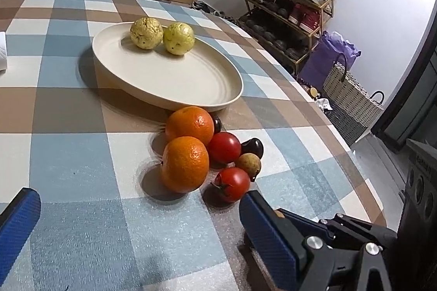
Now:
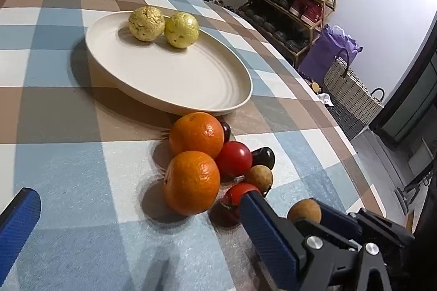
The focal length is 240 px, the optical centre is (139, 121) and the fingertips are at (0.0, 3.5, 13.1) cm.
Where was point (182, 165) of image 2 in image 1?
[175, 147]
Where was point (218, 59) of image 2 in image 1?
[212, 63]
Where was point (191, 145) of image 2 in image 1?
[184, 132]
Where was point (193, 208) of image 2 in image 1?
[185, 185]
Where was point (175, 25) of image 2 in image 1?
[172, 34]
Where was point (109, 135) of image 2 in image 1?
[113, 128]
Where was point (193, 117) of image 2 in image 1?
[186, 110]
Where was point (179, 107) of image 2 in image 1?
[176, 102]
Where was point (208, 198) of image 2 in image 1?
[198, 175]
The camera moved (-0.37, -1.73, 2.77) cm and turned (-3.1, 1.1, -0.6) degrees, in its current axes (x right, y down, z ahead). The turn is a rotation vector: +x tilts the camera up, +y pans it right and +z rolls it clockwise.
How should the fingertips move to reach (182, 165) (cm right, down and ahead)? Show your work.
In image 1: (175, 147)
Lens distortion: small
With the camera's turn undone = (175, 147) rotated by (3.1, -1.1, 0.6) degrees = (170, 134)
Parallax in y = 134 - 165 = -31 px
Pixels from centre = 134 - 121 = 13 px
Depth = (focal length * move down - pixels from centre * move ahead) / parallax = (240 * (-1.73) - 13 * 2.77) / (-31) = (-415.2 - 36.01) / (-31) = -451.21 / (-31) = 14.6 cm
Right of the camera: about 2.7 cm
Down from the camera: about 2.8 cm
From the fingertips = (right, down, depth) - fingertips = (2.7, 2.8, 14.6) - (0.0, 3.5, 13.1) = (2.7, -0.7, 1.5) cm
Would closing now pinch that exact spot? no
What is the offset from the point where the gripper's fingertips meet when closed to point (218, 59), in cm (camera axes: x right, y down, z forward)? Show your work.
In image 1: (212, 63)
Lens distortion: small
With the camera's turn undone = (212, 63) rotated by (3.1, -1.1, 0.6) degrees = (209, 50)
Parallax in x = 209 - 218 = -9 px, too small to triangulate
Depth by eye: about 31.3 cm
Right of the camera: about 11.1 cm
Down from the camera: about -8.7 cm
From the fingertips = (right, down, depth) - fingertips = (11.1, -8.7, 31.3) - (0.0, 3.5, 13.1) = (11.1, -12.2, 18.2) cm
Would closing now pinch that exact spot? no
